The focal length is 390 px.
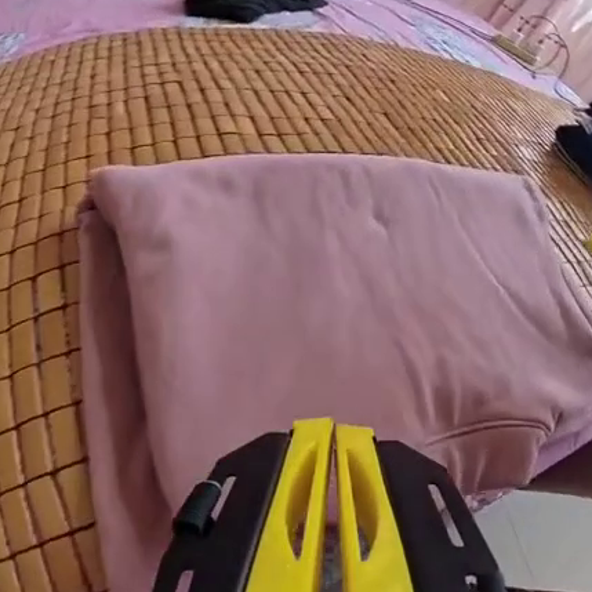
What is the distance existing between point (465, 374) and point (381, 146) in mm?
342

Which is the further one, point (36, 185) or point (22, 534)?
point (36, 185)

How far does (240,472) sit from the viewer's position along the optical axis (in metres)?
0.091

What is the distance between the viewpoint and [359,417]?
0.770 ft

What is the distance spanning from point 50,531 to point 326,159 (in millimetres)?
351

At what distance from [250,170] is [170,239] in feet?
0.312

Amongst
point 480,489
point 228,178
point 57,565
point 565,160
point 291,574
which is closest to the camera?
point 291,574

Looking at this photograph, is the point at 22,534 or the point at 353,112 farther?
the point at 353,112

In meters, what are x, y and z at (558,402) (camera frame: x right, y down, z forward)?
(0.222, 0.077, 0.274)

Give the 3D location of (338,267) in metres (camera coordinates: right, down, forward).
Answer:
(0.031, -0.022, 0.293)

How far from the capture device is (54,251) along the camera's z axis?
30.6 centimetres

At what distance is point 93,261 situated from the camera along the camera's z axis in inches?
11.25

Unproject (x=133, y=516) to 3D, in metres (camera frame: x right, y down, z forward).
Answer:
(-0.098, 0.119, 0.189)

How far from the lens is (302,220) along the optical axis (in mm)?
307

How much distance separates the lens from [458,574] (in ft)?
0.189

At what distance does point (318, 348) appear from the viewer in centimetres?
25.3

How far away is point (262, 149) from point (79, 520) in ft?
1.299

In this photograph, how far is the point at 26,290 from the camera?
283mm

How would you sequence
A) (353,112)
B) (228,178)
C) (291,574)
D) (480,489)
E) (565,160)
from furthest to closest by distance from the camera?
(565,160) > (353,112) > (228,178) > (480,489) > (291,574)

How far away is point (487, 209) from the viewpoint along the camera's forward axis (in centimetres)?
37.2

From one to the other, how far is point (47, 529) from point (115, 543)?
5.5cm

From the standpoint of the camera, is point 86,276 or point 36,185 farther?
point 36,185

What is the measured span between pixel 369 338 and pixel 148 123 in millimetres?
372
